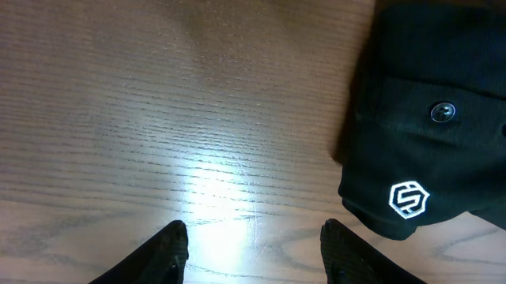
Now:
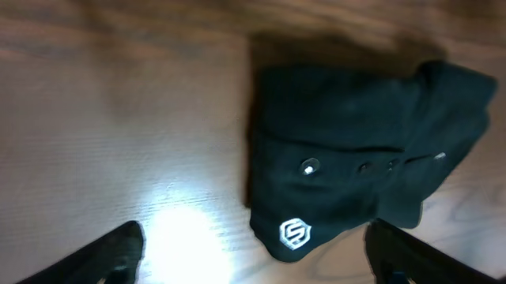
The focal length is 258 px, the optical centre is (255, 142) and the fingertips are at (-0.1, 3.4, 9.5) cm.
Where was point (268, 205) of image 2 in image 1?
[374, 163]
